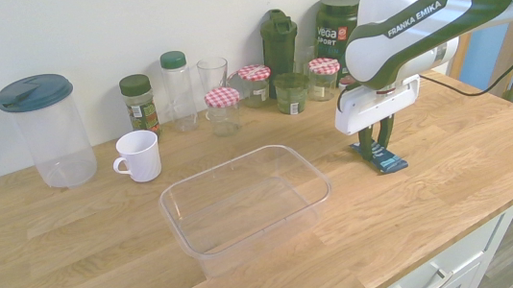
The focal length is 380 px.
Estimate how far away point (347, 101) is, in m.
0.68
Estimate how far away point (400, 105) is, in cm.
75.4
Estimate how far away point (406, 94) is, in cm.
75.1
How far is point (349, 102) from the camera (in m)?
0.68
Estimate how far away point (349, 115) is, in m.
0.69
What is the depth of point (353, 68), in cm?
56.6
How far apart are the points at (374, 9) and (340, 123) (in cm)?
20.5
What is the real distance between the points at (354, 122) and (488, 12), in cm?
32.5
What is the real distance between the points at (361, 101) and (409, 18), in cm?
23.3
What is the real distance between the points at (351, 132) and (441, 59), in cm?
20.1
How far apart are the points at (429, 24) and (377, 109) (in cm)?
28.5
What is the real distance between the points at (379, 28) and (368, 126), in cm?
26.4
